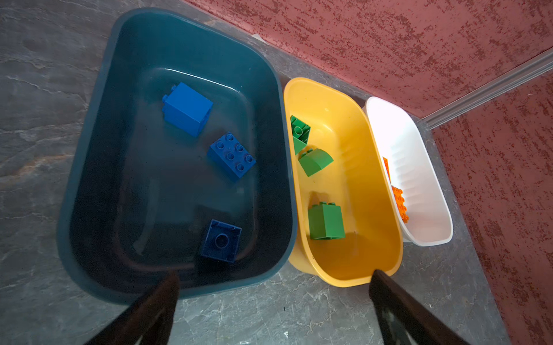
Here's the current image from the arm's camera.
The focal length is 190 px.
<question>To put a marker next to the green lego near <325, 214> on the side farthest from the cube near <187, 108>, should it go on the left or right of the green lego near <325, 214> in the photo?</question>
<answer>right</answer>
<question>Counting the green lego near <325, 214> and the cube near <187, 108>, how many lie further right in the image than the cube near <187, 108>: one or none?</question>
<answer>one</answer>
